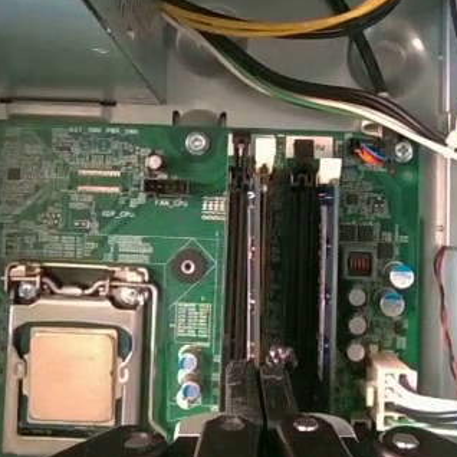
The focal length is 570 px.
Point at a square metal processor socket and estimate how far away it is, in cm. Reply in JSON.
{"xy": [74, 362], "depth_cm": 19.2}
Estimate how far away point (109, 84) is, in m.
0.176
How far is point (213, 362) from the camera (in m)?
0.195
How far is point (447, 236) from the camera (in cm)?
20.4
